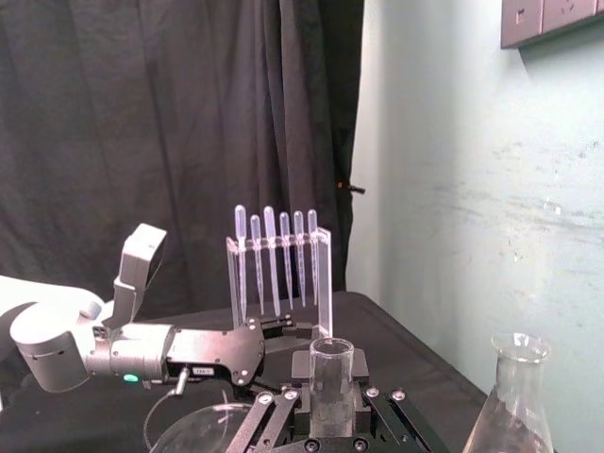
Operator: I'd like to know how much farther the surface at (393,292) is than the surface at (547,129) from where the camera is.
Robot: 0.65 m
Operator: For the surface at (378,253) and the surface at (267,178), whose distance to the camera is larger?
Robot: the surface at (378,253)
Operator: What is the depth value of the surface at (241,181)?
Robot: 1.16 m
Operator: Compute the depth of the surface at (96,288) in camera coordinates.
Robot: 1.24 m
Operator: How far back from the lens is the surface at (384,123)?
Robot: 1.23 m
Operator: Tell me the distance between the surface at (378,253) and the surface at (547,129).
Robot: 0.79 m
